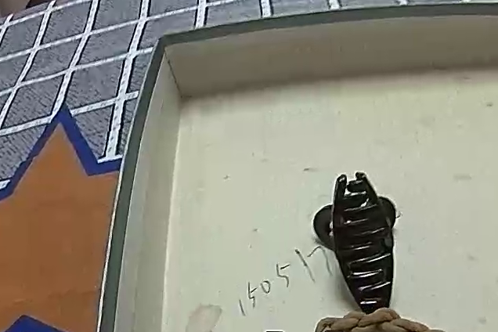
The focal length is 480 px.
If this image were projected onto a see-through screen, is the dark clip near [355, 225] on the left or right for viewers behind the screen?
left
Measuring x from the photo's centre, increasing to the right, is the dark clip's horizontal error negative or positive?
positive
